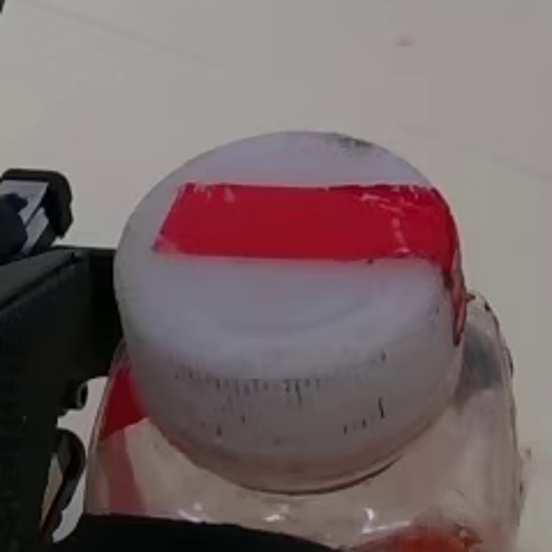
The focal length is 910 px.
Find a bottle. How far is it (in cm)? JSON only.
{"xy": [312, 368], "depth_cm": 8.8}
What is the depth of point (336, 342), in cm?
8.9
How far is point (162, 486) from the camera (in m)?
0.11
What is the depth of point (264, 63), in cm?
41.9
